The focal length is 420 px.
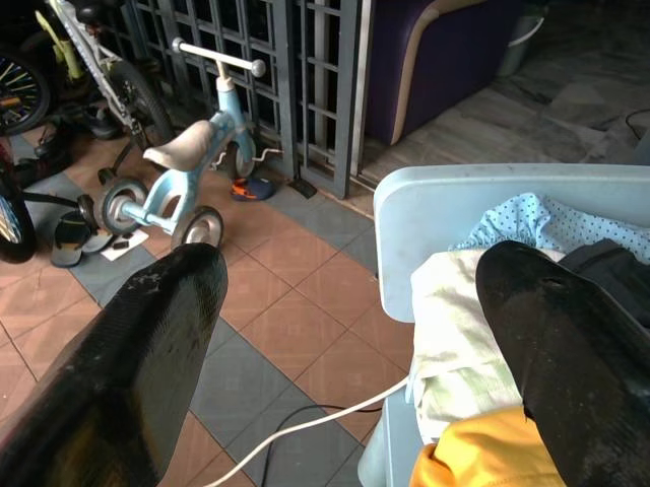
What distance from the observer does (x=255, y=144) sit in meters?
1.367

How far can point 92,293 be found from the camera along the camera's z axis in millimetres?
1069

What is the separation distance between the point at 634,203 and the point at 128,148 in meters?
1.366

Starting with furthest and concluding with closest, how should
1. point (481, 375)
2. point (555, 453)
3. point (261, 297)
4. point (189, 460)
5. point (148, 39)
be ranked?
1. point (148, 39)
2. point (261, 297)
3. point (189, 460)
4. point (481, 375)
5. point (555, 453)

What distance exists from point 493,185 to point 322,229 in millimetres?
875

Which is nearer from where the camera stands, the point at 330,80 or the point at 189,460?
the point at 189,460

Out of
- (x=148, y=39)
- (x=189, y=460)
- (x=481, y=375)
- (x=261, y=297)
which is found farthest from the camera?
(x=148, y=39)

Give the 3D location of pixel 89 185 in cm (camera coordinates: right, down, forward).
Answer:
(-78.5, -19.2, 134.8)

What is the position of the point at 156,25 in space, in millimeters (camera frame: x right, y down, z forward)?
(-605, -769, 1441)

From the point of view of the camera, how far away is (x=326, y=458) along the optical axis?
82.5 cm

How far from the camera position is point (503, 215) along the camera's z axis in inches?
13.23

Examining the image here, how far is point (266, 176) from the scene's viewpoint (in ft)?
4.547

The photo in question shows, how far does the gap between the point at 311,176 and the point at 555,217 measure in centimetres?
105.4

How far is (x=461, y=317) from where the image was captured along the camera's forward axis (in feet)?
0.946

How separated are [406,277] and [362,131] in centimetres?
93.5

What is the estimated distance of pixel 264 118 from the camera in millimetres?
1369

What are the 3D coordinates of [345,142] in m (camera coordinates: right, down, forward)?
(0.050, -0.289, 1.179)

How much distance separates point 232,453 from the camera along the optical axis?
0.832 m

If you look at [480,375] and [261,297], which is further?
[261,297]

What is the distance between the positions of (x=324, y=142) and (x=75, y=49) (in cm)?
103.1

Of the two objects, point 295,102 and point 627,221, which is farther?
point 295,102

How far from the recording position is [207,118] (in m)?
1.533

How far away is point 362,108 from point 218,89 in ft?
1.366
